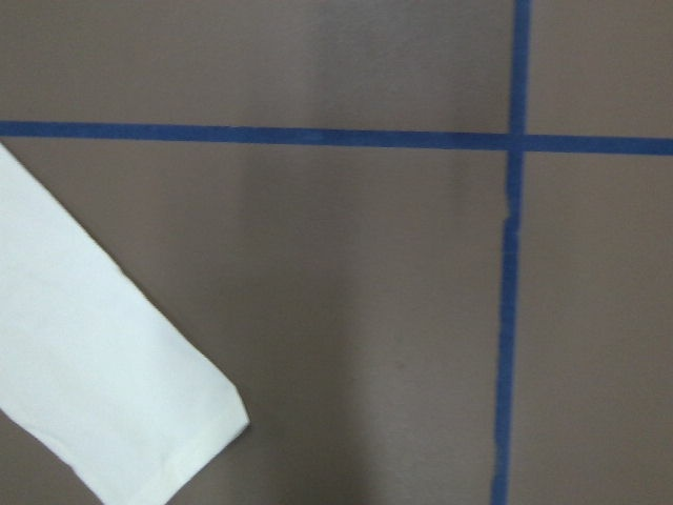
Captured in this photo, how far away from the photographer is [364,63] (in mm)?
282

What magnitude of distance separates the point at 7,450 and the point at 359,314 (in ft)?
0.814

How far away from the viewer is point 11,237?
0.306 metres

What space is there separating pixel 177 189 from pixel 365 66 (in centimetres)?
13.4

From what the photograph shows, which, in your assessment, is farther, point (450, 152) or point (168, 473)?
point (168, 473)

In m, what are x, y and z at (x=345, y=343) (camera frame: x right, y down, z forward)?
(0.005, 0.056, 0.292)

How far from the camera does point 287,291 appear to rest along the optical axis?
0.962ft

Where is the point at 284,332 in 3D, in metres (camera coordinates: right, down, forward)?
(-0.032, 0.050, 0.295)

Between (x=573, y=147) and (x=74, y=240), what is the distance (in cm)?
30.3

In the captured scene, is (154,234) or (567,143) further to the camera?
(154,234)

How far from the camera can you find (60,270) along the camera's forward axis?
0.305 m

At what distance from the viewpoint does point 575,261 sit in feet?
0.906

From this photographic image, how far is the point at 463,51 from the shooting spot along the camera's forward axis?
27.6 cm

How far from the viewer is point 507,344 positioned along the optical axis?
0.282m

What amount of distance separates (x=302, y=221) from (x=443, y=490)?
0.181m

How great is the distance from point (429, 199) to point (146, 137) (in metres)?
0.174

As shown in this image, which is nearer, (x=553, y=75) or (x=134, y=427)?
(x=553, y=75)

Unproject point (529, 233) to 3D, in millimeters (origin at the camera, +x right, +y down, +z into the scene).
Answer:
(110, -10, 279)

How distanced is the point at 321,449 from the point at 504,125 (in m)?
0.220

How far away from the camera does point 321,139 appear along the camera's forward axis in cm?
28.5

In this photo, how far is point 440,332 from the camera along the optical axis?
28.6cm
